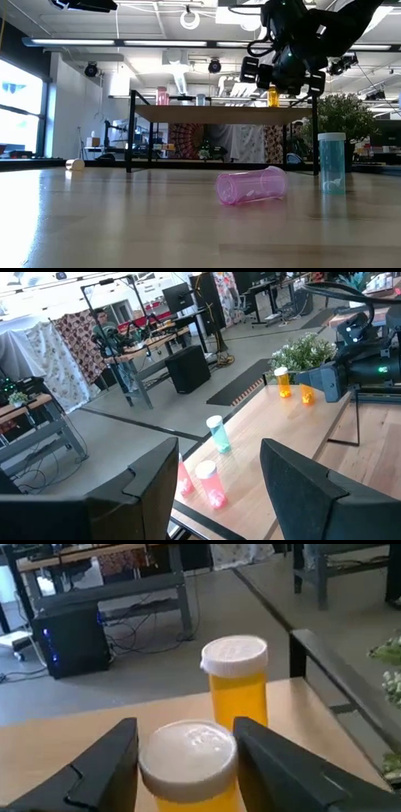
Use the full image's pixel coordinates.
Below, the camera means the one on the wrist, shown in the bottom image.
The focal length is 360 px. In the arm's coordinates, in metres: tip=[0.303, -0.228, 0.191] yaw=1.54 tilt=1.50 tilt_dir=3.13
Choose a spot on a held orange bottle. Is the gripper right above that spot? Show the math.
Held orange bottle: pixel (186, 792)
Going straight down, the gripper lands at: (192, 730)
Gap right in the image ~ -0.003 m
Gap up in the image ~ -0.021 m
Image right, in the arm's axes = (cos(yaw), sin(yaw)) = (cos(1.54), sin(1.54)) = (0.031, 1.000)
Image up, in the arm's axes = (-sin(yaw), cos(yaw)) = (-1.000, 0.031)
Move = gap right * image right + gap up * image up = -0.003 * (0.031, 1.000) + (-0.021) * (-1.000, 0.031) = (0.021, -0.004) m
Goal = tip + move = (0.303, -0.228) + (0.021, -0.004) = (0.324, -0.232) m
Length of the move = sqrt(0.021**2 + (-0.004)**2) = 0.021 m
Lined up (within 0.02 m)? 0.021 >= 0.02, so no
